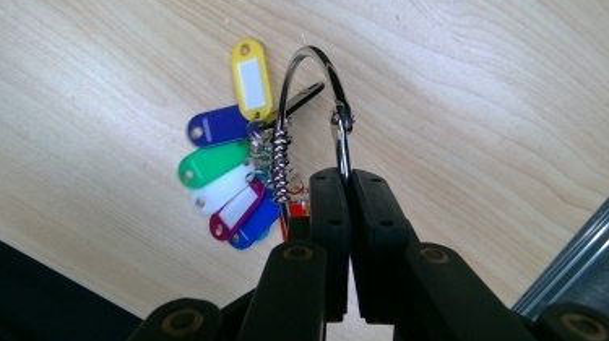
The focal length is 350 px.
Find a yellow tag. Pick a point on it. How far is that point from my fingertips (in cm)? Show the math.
Where the fingertips would meet: at (343, 207), depth ~ 11.2 cm
Yellow tag: at (249, 64), depth ~ 20.2 cm
Ahead = object depth - fingertip depth = 20.2 - 11.2 = 9.0 cm
Right of the fingertips ~ -4.7 cm
Down from the fingertips ~ -7.7 cm
Distance = sqrt(ahead**2 + right**2 + down**2) = sqrt(9.0**2 + (-4.7)**2 + (-7.7)**2) = 12.7 cm
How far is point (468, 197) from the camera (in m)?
0.24
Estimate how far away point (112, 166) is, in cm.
21.9
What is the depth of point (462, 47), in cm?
21.5
